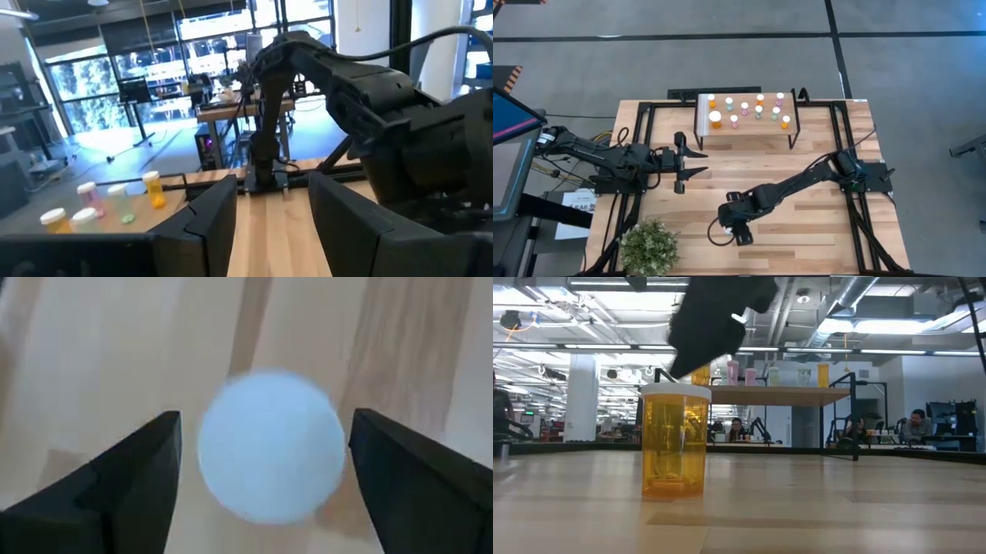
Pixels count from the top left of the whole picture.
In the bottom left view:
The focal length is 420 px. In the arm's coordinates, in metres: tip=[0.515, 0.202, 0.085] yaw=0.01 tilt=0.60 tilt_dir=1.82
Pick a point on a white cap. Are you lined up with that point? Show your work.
White cap: pixel (272, 444)
Where the gripper would land if lowered vertically: (269, 426)
Gap right in the image ≈ 0.001 m
Gap up in the image ≈ -0.005 m
Image right, in the arm's axes = (cos(yaw), sin(yaw)) = (cos(0.01), sin(0.01)) = (1.000, 0.010)
Image up, in the arm's axes = (-sin(yaw), cos(yaw)) = (-0.010, 1.000)
Move = gap right × image right + gap up × image up = 0.001 × (1.000, 0.010) + (-0.005) × (-0.010, 1.000) = (0.001, -0.005) m
Target = tip + move = (0.515, 0.202) + (0.001, -0.005) = (0.516, 0.197) m
Distance to move = √(0.001² + (-0.005)²) = 0.005 m
Lined up (within 0.02 m)? 0.005 < 0.02, so yes
